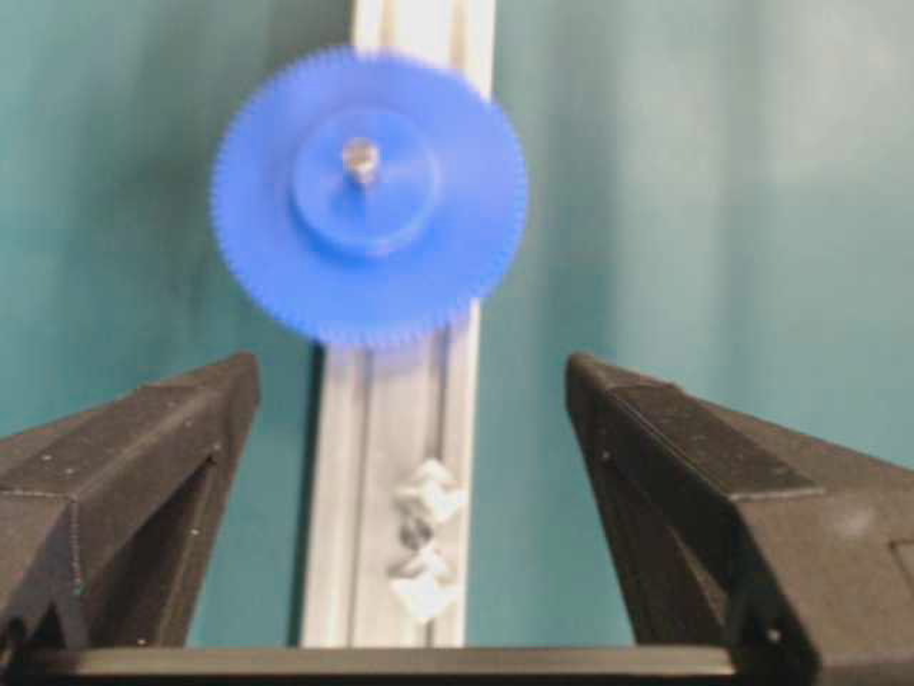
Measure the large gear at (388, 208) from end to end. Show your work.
Physical size ≈ 12.1 cm
Edge pixels: (220, 152), (514, 250)
Size in pixels = √((514 − 220)² + (250 − 152)²) = 310 px
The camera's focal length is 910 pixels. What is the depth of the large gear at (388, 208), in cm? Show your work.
Distance from the camera = focal length × physical size ÷ size in pixels = 910 × 12.1 ÷ 310 = 35.5 cm
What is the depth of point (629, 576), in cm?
13.5
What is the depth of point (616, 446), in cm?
13.8
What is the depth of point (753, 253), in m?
0.395
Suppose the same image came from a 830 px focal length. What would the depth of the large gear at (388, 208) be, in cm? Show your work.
Distance from the camera = focal length × physical size ÷ size in pixels = 830 × 12.1 ÷ 310 = 32.4 cm
